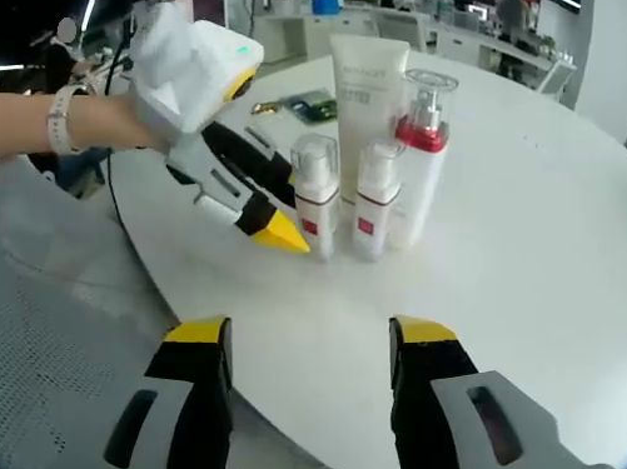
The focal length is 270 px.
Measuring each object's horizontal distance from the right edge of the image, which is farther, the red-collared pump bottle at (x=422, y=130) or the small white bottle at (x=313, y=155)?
the small white bottle

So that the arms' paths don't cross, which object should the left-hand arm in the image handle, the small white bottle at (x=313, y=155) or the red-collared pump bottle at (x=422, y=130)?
the small white bottle

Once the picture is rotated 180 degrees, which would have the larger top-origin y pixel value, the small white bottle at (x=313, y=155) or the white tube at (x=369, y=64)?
the white tube

